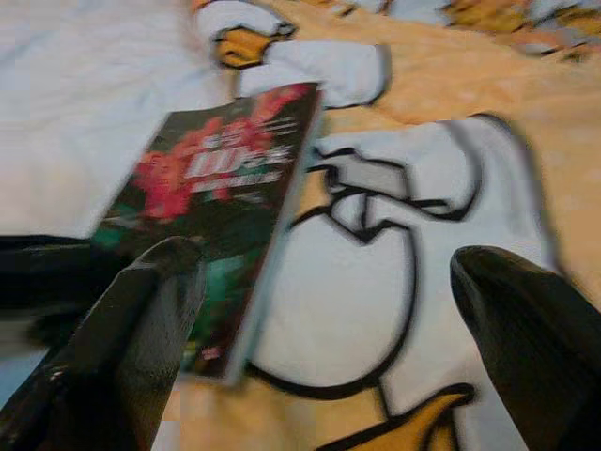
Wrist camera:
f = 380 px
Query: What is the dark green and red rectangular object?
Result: It is a book with a glossy cover.
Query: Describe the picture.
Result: Two dark gripper fingers reach over a cloth printed with bold cartoon-like shapes in white, black and orange, with a dark-covered paperback lying on it.
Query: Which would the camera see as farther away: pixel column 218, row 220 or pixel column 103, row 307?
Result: pixel column 218, row 220
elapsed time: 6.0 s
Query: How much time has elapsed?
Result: 6.0 seconds
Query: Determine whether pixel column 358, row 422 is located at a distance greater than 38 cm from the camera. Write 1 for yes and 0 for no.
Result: 0
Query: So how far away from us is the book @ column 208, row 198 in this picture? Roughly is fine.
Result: about 23 cm
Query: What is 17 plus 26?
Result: 17 plus 26 is 43.
